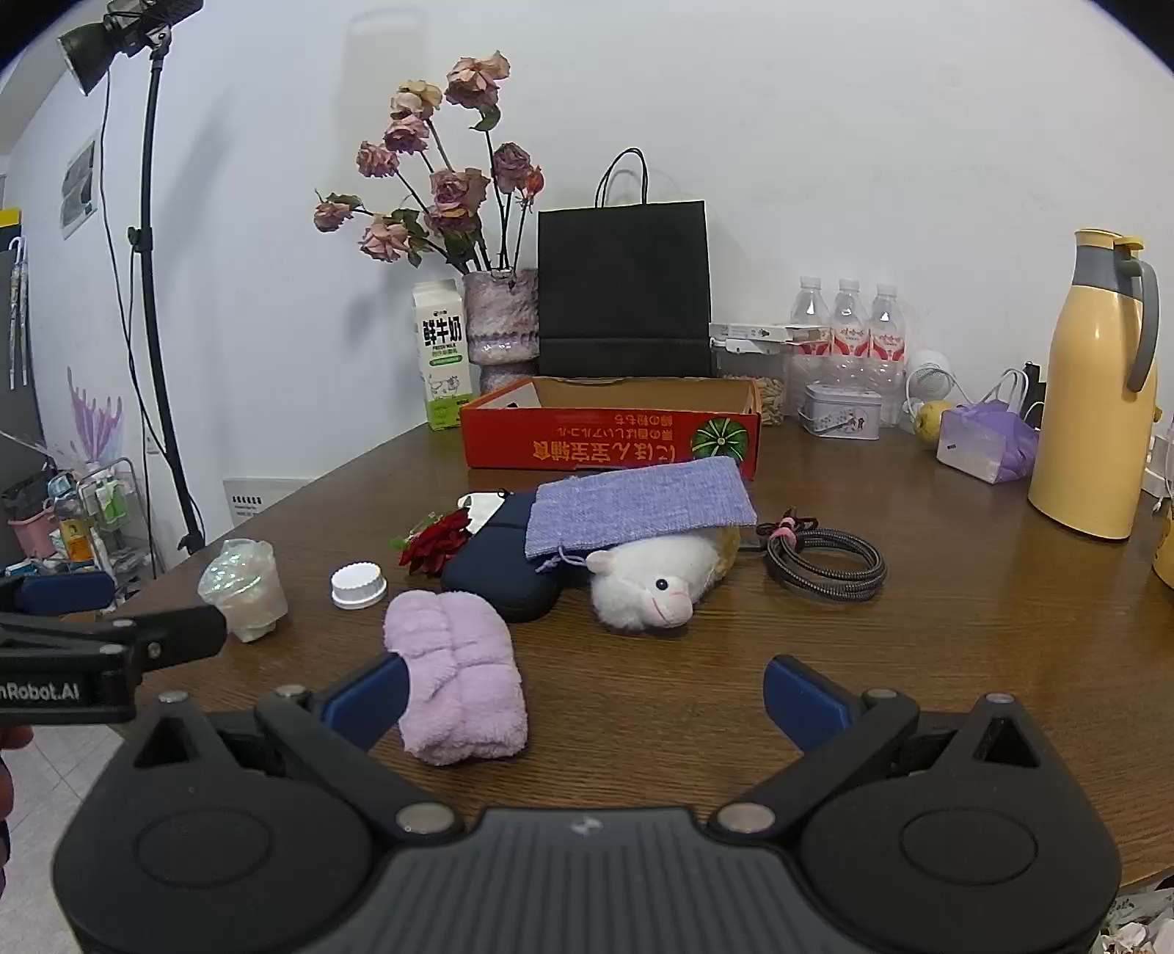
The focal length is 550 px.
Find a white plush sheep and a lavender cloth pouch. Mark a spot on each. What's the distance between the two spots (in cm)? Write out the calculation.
White plush sheep: pixel (646, 584), depth ≈ 29.8 cm
Lavender cloth pouch: pixel (639, 503), depth ≈ 34.8 cm
Gap in the image plane ≈ 4.7 cm
Depth gap = 34.8 − 29.8 = 5.0 cm
Straight-line distance = √(gap in the image plane² + depth gap²) = √(4.7² + 5.0²) = 6.9 cm
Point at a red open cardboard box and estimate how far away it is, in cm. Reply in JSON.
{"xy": [610, 441], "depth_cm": 56.1}
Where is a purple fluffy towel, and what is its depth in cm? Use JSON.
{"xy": [459, 668], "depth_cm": 22.5}
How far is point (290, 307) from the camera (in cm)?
98.3
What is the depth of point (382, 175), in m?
0.668
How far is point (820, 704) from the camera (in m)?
0.097
